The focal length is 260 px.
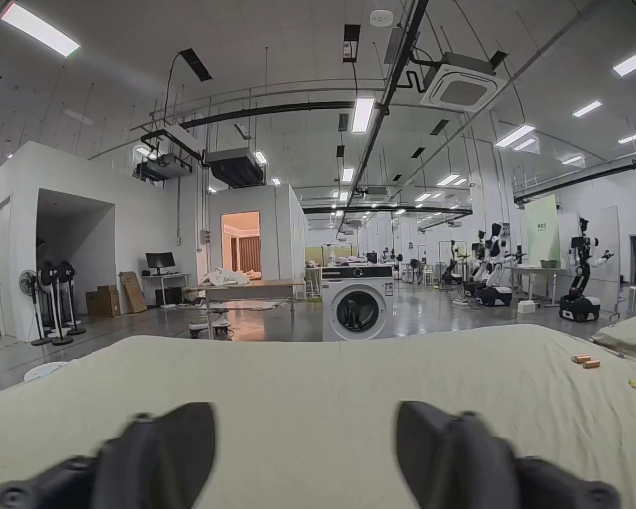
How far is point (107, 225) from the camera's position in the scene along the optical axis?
4.366m

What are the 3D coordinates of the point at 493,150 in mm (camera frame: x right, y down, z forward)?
(5036, -3143, 6209)

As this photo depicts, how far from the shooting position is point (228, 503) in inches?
8.96

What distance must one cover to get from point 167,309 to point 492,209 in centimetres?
857.0

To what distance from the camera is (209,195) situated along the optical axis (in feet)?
23.501

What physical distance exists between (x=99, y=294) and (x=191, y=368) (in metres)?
5.297

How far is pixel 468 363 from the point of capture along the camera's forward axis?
26.59 inches

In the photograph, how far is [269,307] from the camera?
212.89 inches

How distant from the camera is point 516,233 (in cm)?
604.5

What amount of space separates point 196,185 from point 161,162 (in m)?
1.289

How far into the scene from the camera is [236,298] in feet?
6.810

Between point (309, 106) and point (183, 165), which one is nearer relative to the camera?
point (309, 106)

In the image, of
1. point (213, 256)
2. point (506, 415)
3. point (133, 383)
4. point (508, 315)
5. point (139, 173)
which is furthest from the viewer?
point (213, 256)

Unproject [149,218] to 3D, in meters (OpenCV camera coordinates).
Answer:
(-4.096, -1.006, 5.574)

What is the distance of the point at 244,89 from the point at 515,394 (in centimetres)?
709.9

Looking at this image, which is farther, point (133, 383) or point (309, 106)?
point (309, 106)

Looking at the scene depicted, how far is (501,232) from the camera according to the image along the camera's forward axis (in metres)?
4.379

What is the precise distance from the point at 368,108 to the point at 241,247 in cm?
525.2

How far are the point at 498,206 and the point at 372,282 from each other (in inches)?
248.34

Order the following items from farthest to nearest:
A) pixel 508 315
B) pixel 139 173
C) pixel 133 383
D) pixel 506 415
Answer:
pixel 139 173, pixel 508 315, pixel 133 383, pixel 506 415

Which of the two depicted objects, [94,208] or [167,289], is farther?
[167,289]

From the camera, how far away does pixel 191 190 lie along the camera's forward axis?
642.4 centimetres

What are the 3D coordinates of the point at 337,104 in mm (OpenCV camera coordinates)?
(379, -2752, 4331)
